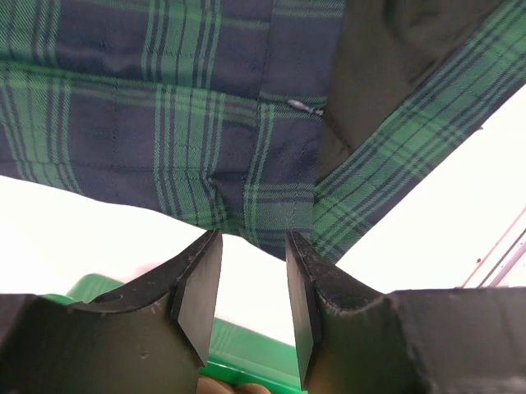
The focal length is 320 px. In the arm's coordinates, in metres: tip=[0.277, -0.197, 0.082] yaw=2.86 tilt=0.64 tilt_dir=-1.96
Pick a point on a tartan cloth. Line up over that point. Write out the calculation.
Tartan cloth: pixel (140, 103)
Going straight down, the gripper lands at: (250, 216)
Offset right in the picture ≈ -0.060 m
Offset up in the picture ≈ 0.063 m
Picture right, in the arm's axes = (cos(yaw), sin(yaw)) = (cos(2.86), sin(2.86)) = (-0.961, 0.278)
Picture up, in the arm's axes = (-sin(yaw), cos(yaw)) = (-0.278, -0.961)
Move = offset right × picture right + offset up × picture up = -0.060 × (-0.961, 0.278) + 0.063 × (-0.278, -0.961) = (0.040, -0.077) m
New position = tip + move = (0.277, -0.197) + (0.040, -0.077) = (0.317, -0.274) m
Length of the move = √(0.040² + (-0.077)²) = 0.087 m
Lined up already (within 0.02 m)? 0.087 ≥ 0.02, so no
